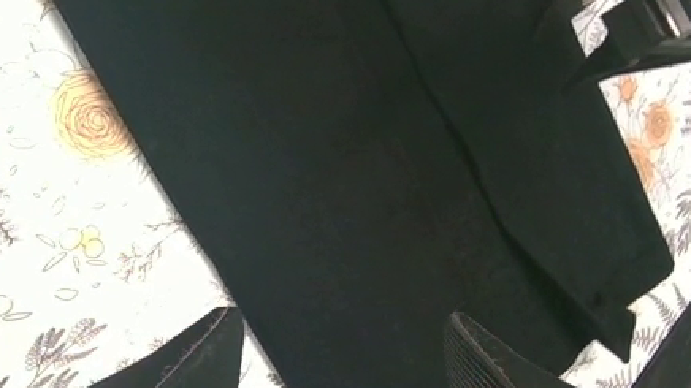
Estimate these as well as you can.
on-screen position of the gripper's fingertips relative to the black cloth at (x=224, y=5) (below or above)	Below.
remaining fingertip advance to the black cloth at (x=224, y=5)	7.1 in.
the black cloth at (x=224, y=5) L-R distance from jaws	Left by 2.1 in.
